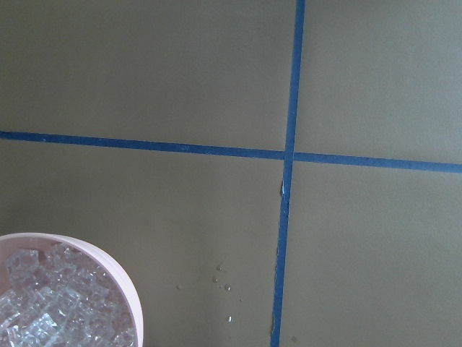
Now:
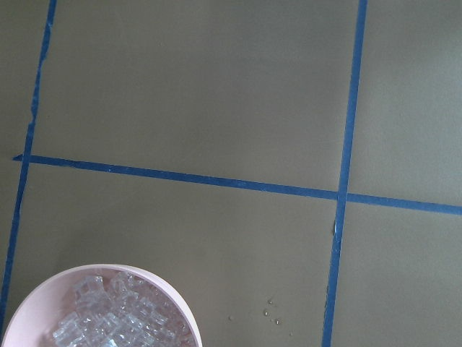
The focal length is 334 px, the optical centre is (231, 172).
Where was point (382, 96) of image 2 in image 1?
[327, 50]
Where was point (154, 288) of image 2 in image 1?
[91, 259]
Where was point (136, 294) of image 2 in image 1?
[74, 266]
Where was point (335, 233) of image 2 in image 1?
[283, 194]
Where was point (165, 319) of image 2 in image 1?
[106, 290]
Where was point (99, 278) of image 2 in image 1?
[35, 252]
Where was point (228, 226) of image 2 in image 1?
[172, 193]
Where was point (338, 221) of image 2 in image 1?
[286, 181]
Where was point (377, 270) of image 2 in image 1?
[327, 229]
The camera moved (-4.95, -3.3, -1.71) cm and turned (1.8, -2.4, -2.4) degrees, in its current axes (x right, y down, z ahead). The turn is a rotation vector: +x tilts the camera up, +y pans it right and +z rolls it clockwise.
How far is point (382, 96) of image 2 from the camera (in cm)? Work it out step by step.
In image 1: (327, 50)
Lens distortion: small
Corrected for the turn = (327, 50) rotated by (-1.8, 2.4, 2.4) degrees = (346, 65)
Disparity in x = 346 − 382 = -36 px
Pixels from centre = 346 − 231 = 115 px
Depth = (focal length × move right − pixels from centre × move ahead) / disparity = (334 × (-4.95) − 115 × (-1.71)) / (-36) = (-1653.3 − (-196.65)) / (-36) = -1456.65 / (-36) = 40.5 cm
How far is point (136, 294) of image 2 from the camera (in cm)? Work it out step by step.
In image 1: (74, 266)
Lens distortion: small
Corrected for the turn = (74, 266) rotated by (-1.8, 2.4, 2.4) degrees = (85, 269)
Disparity in x = 85 − 136 = -51 px
Pixels from centre = 85 − 231 = -146 px
Depth = (focal length × move right − pixels from centre × move ahead) / disparity = (334 × (-4.95) − (-146) × (-1.71)) / (-51) = (-1653.3 − 249.66) / (-51) = -1902.96 / (-51) = 37.3 cm
